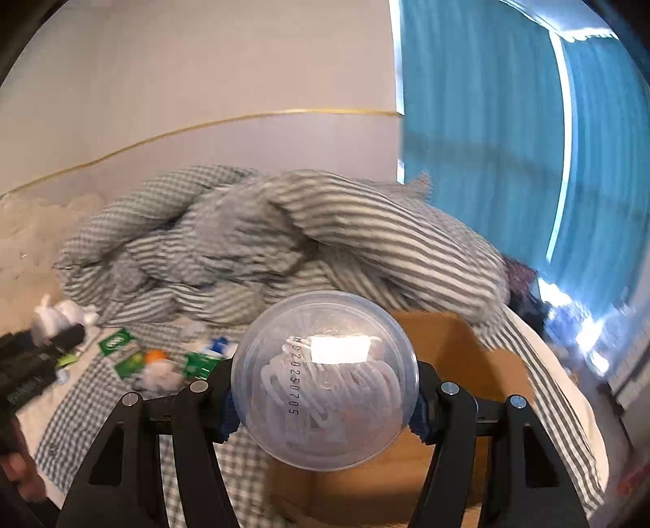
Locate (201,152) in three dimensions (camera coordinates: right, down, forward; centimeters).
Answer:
(-69.1, -67.4, 117.3)

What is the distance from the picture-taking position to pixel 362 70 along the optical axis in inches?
39.04

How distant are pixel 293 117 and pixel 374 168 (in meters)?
0.516

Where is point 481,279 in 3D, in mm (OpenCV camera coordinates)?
(257, 11, 355)

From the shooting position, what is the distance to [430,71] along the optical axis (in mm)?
1003

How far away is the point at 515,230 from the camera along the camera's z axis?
1.503 metres

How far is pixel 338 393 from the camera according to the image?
7.4 centimetres

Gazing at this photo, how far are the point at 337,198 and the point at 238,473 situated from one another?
458 millimetres

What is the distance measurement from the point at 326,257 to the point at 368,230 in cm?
15.4

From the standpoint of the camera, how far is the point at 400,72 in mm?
1022

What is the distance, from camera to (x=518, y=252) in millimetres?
1595

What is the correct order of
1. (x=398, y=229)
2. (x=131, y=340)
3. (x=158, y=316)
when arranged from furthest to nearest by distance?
(x=158, y=316)
(x=131, y=340)
(x=398, y=229)

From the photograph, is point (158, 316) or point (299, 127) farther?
point (299, 127)

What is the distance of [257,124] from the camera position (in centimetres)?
112.6

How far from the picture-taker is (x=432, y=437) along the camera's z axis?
0.205 ft

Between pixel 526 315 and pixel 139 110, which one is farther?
pixel 526 315

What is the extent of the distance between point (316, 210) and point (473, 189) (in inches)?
56.09
